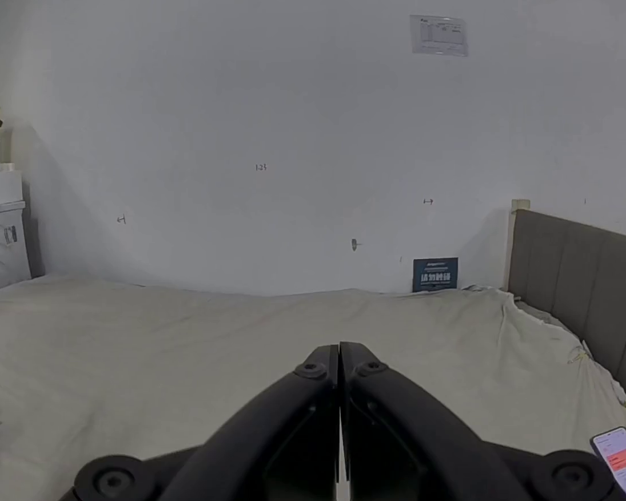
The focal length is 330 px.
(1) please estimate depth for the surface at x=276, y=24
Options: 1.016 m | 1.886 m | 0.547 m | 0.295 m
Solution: 1.016 m
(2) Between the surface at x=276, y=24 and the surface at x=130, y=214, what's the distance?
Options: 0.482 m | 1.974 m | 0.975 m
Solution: 0.975 m
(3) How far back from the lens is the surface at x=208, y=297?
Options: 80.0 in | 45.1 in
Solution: 45.1 in
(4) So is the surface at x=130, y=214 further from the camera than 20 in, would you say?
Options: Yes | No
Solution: Yes
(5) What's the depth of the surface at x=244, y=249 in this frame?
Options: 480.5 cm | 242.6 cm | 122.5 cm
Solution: 122.5 cm
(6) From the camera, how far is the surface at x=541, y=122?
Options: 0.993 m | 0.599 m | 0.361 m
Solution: 0.993 m
